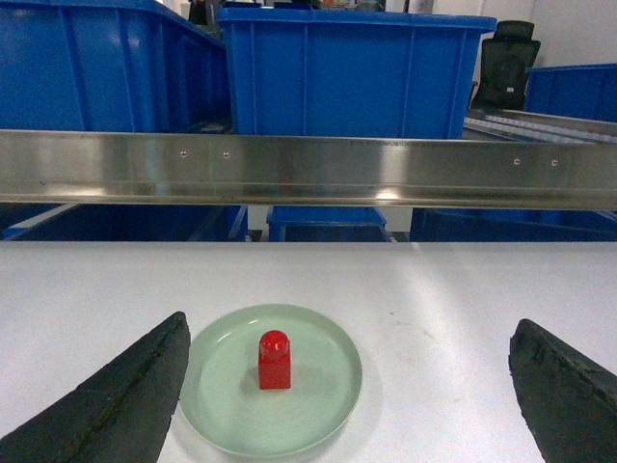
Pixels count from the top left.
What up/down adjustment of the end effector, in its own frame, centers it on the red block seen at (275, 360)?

Down 0.210 meters

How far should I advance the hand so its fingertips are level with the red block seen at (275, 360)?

About 0.177 meters

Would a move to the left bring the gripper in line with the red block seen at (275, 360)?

Yes

